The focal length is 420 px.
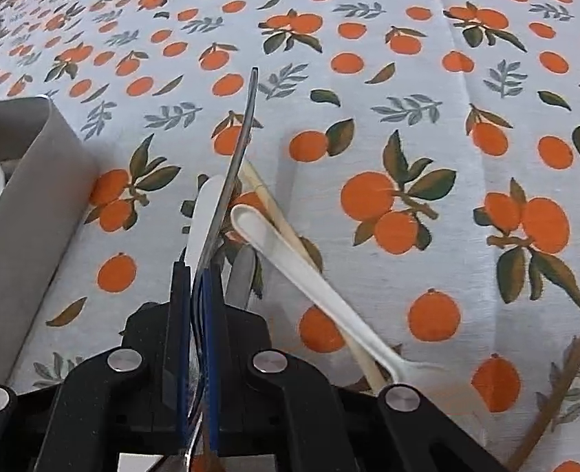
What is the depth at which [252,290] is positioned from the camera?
17.7cm

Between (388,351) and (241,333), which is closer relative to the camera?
(241,333)

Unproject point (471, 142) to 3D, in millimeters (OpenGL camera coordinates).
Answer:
(94, 43, -197)

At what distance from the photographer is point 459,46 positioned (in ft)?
0.78

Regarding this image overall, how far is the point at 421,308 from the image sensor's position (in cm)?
16.0

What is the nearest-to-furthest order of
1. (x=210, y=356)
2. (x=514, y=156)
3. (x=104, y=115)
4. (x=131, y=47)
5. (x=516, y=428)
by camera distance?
1. (x=210, y=356)
2. (x=516, y=428)
3. (x=514, y=156)
4. (x=104, y=115)
5. (x=131, y=47)

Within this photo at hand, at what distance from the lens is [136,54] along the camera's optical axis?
301mm

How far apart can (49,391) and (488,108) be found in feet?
0.75

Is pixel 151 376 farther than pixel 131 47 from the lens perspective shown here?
No

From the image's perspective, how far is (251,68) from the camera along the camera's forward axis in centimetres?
26.0

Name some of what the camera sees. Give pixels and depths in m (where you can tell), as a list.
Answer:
- counter (473, 18): 0.251 m
- tray (33, 204): 0.176 m
- metal fork (239, 149)

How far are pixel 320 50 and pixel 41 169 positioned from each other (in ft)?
0.61

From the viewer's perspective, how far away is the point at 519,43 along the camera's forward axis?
22.8 centimetres

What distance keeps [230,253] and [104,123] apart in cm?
14.6

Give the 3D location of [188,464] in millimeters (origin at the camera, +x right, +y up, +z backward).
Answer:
(-33, -86, -139)

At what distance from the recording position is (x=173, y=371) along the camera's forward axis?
79mm

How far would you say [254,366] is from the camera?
83 millimetres

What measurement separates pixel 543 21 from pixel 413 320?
23.8 centimetres
